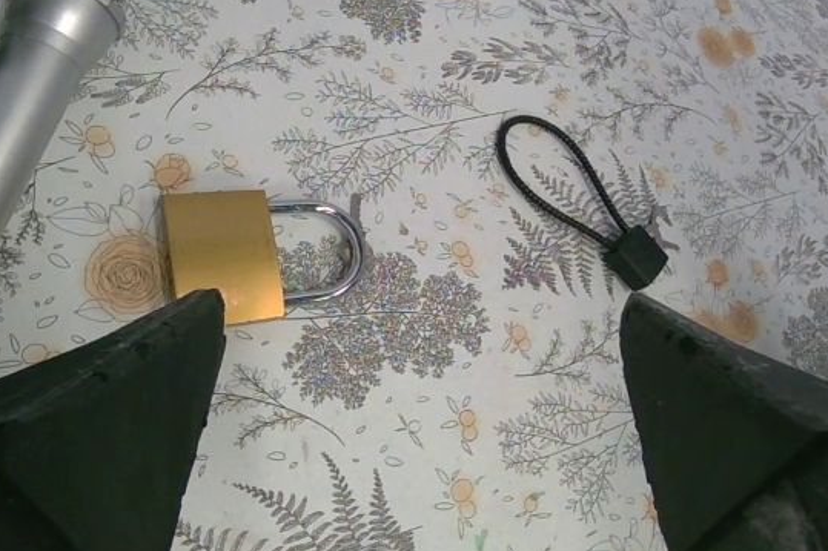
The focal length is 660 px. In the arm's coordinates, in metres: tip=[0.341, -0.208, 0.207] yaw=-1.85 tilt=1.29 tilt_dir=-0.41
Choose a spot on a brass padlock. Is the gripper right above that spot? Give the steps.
Brass padlock: pixel (217, 223)
Spot straight below the gripper: (243, 404)
Gap right in the image ≈ -0.025 m
Gap up in the image ≈ 0.080 m
Image right, in the arm's axes = (cos(yaw), sin(yaw)) = (cos(-1.85), sin(-1.85)) = (-0.276, -0.961)
Image up, in the arm's axes = (-sin(yaw), cos(yaw)) = (0.961, -0.276)
Move = gap right * image right + gap up * image up = -0.025 * (-0.276, -0.961) + 0.080 * (0.961, -0.276) = (0.084, 0.002) m
Target = tip + move = (0.341, -0.208) + (0.084, 0.002) = (0.425, -0.206) m
Length of the move = sqrt(0.084^2 + 0.002^2) = 0.084 m
Lined up (within 0.02 m)? 0.084 >= 0.02, so no
